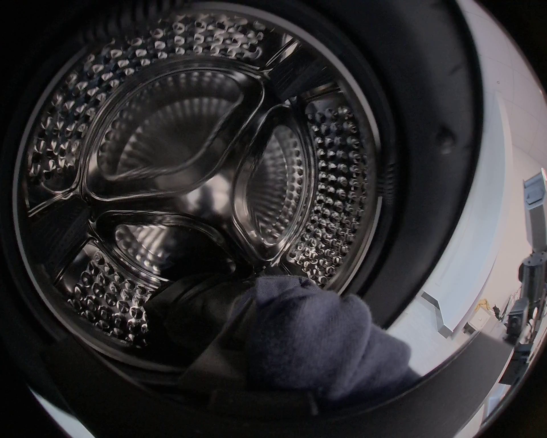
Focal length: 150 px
Question: Along the viewing direction, how far away is point column 145, row 200? Tell me briefly.
Answer: Looks like 8.0 in.

Question: Report the depth value at point column 210, row 172. Tell me briefly.
Answer: 9.0 in, roughly.

Question: What's the spatial distance between point column 241, row 110 and point column 208, row 175? Tell me briefly.
Answer: ~5.2 in

Question: Find the distance between point column 184, row 234 and the camera. Tell me briefly.
Answer: Around 10.4 in.

